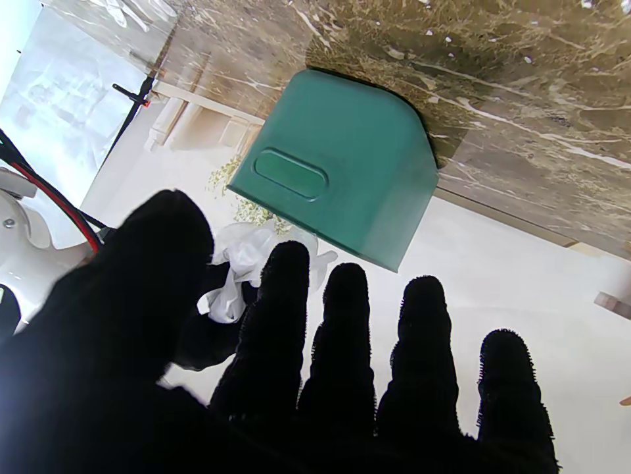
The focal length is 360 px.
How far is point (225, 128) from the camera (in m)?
0.925
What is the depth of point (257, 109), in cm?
66.9
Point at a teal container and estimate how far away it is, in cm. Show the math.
Position in the image: (338, 165)
Opposite edges: (311, 231), (384, 90)
Span in the image = √((384 − 311)² + (231 − 90)²) = 159 px
Real span ≈ 14.1 cm
Distance = focal length × real span / span in the image = 360 × 14.1 / 159 = 31.9 cm
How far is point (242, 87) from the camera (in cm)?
58.2
